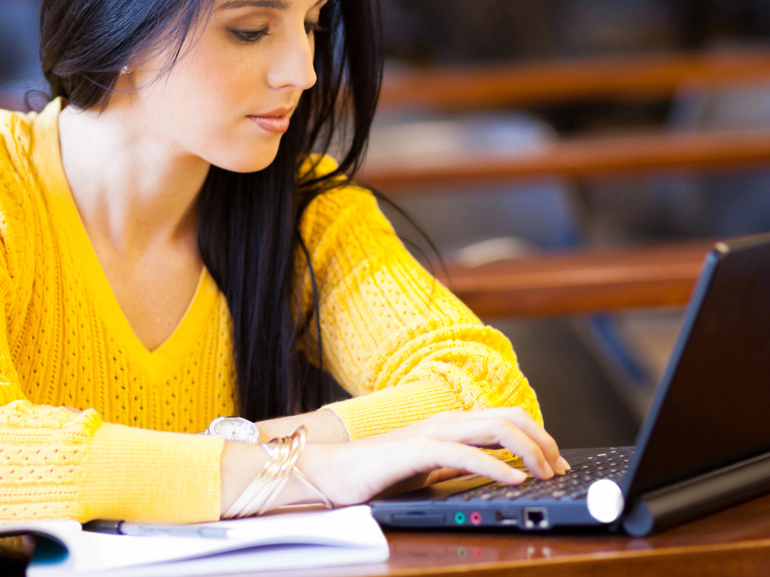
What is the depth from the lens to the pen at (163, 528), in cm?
312.0
